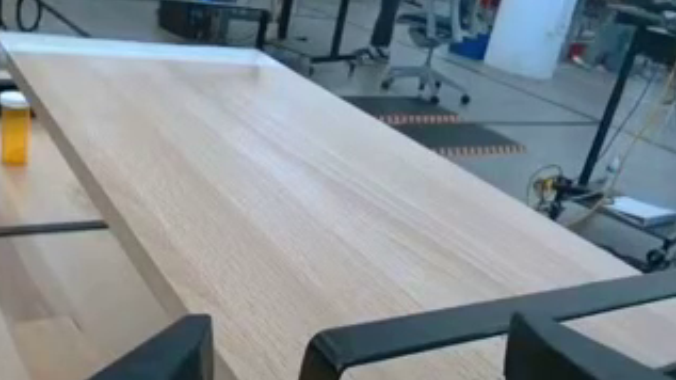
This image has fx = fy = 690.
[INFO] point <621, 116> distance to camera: 390.6 centimetres.
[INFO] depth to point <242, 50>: 54.1 centimetres.
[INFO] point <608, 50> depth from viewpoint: 572.5 centimetres.
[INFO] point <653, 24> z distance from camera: 299.6 centimetres.
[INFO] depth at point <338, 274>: 23.2 centimetres.
